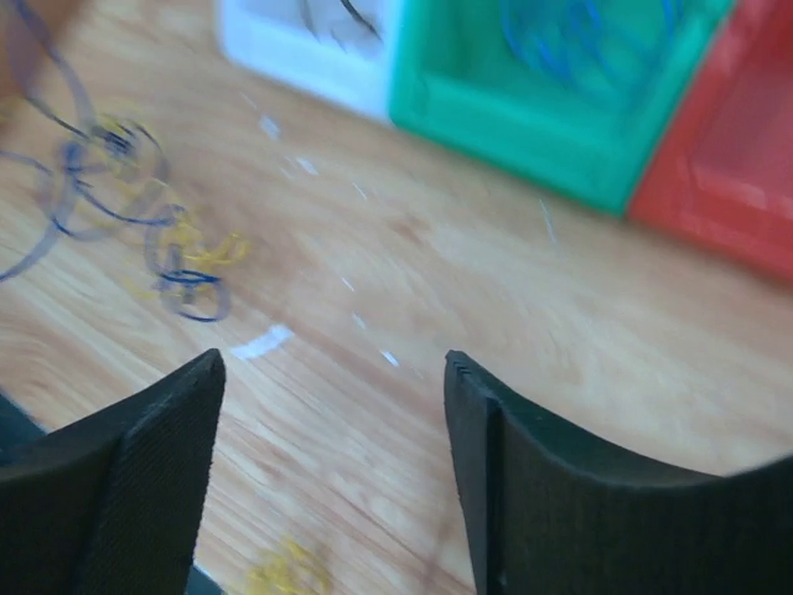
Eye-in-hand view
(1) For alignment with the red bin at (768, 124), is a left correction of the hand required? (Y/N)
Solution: N
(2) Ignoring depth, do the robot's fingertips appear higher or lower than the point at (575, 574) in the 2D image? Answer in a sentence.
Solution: In the 2D image, the robot's fingertips appear higher than the point at (575, 574).
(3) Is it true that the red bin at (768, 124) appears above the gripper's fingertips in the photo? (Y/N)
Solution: Y.
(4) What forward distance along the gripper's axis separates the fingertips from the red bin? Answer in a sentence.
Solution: The approach depth from the fingertips to the red bin is about 13.9 centimetres.
